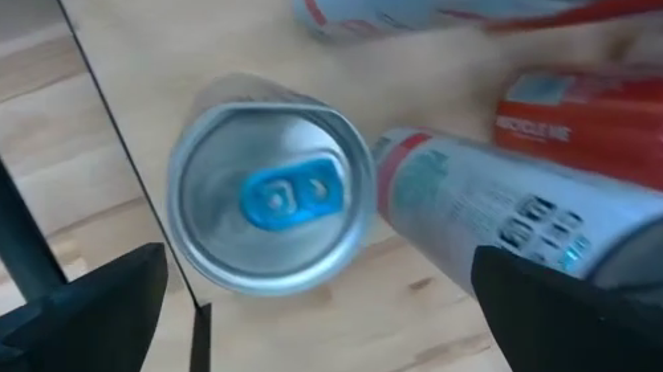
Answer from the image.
Aiming the tool tip at the blue can at (268,197) without moving forward requires 1.3 centimetres to the left and 1.9 centimetres up.
